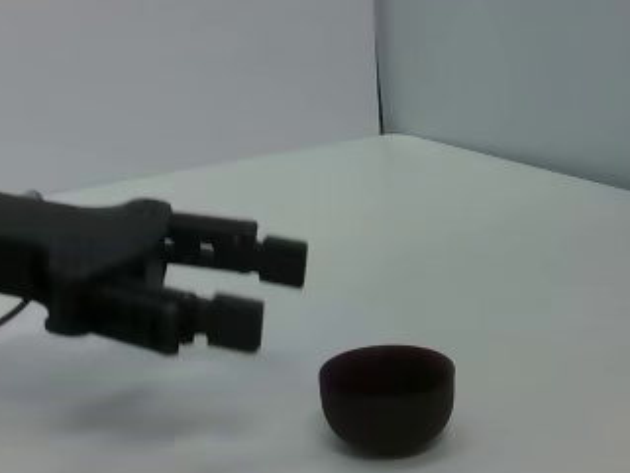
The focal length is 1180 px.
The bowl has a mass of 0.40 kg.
Query: Is the spot at pixel [420, 289] further back in the scene than the spot at pixel [611, 6]?
Result: nope
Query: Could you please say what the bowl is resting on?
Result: The bowl is resting on a white surface.
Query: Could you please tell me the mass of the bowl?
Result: The bowl has a mass of 0.40 kg.
Query: Judging from the image, how far is the teacup at [389, 397] from the spot at pixel [621, 195]? (Unit: inches) A rough figure will do. Don't use digits.
Result: fifteen inches
Query: Camera distance of the spot at pixel [46, 144]? (Unit: inches) A rough figure will do. Don't use digits.
Result: thirty-four inches
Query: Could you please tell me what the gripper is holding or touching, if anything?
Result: The gripper isn't holding or touching anything.
Query: Between the teacup at [389, 397] and the spot at pixel [350, 262], which is nearer the lens?
Result: the teacup at [389, 397]
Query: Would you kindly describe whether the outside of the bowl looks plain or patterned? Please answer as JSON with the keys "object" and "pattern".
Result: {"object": "bowl", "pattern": "plain"}
